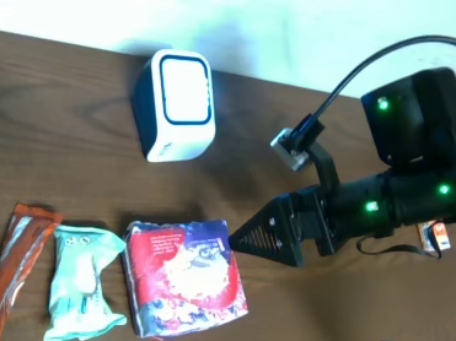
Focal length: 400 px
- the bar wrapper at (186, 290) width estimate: 13.0 cm
